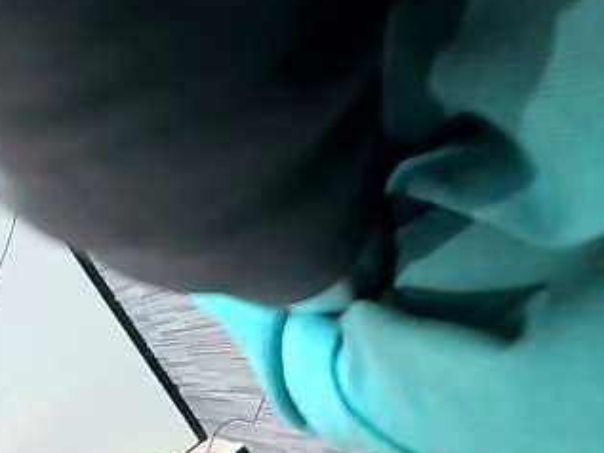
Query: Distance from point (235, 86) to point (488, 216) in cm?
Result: 3.4 cm
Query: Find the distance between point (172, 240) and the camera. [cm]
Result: 7.5 cm
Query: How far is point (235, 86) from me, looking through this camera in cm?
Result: 6.3 cm
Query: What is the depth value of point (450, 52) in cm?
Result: 6.9 cm
